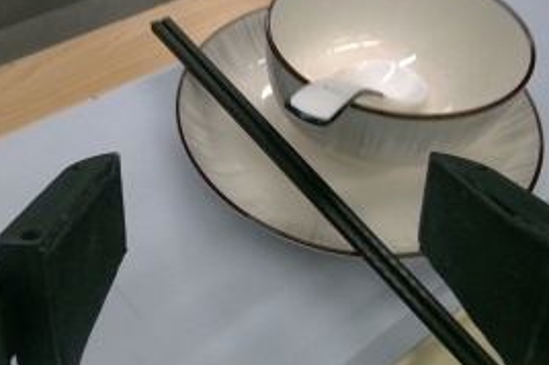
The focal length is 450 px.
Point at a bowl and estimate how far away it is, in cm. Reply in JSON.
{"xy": [379, 21], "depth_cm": 23.9}
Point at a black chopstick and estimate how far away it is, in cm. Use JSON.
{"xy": [463, 343], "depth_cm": 14.4}
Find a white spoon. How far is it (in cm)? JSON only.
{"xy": [379, 78], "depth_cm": 23.1}
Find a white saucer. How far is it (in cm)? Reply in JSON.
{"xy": [379, 189], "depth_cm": 21.8}
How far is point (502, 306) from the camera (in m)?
0.075
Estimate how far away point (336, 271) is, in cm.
19.9
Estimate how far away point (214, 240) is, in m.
0.211
